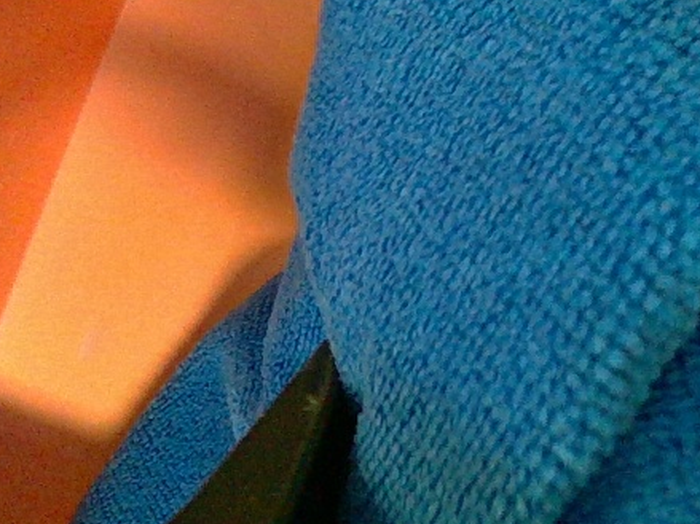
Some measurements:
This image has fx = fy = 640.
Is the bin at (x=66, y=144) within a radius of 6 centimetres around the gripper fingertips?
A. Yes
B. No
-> B. No
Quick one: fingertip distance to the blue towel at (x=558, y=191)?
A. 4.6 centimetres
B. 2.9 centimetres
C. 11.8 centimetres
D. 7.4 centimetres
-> A. 4.6 centimetres
